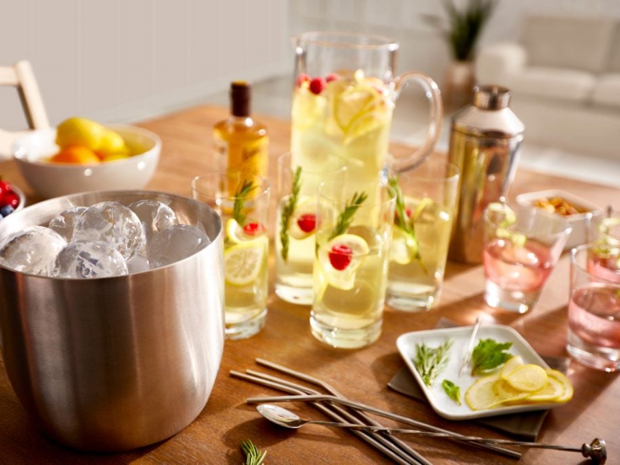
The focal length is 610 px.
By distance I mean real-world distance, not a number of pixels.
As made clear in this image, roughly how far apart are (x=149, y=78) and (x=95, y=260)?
427cm

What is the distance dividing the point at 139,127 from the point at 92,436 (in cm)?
122

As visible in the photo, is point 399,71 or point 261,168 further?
point 399,71

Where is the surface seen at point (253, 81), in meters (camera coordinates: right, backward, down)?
(-0.56, -6.05, -1.49)

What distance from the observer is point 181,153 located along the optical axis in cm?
145

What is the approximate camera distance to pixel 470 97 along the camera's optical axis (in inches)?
216

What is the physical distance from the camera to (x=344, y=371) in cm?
75

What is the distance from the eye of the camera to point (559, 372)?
731 mm

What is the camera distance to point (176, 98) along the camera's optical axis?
4821 millimetres

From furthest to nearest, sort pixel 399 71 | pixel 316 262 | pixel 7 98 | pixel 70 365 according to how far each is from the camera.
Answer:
pixel 399 71, pixel 7 98, pixel 316 262, pixel 70 365

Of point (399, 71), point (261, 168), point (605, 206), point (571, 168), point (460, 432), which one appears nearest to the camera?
point (460, 432)

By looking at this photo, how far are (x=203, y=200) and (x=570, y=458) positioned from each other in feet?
1.66

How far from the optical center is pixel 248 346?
30.9 inches

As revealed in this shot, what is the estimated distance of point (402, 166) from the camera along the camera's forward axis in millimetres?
1059

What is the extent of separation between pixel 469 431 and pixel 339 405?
14 centimetres

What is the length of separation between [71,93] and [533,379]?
3.76 metres

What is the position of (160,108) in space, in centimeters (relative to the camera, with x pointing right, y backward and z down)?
(-115, -471, -96)

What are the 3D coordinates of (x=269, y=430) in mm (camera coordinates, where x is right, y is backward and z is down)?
(-43, -645, 208)

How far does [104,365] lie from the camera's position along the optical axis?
54cm

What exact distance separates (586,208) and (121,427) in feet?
2.78

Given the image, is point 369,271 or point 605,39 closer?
point 369,271

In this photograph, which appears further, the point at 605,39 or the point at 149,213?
the point at 605,39

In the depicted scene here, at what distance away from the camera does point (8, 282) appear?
518mm
